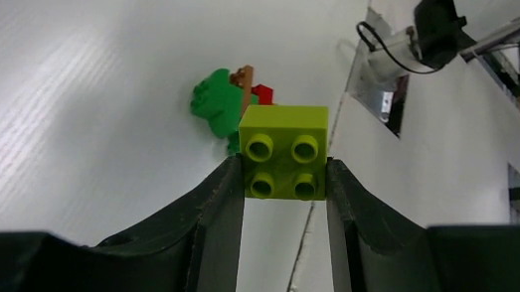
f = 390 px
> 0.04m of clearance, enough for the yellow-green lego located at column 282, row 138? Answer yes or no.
yes
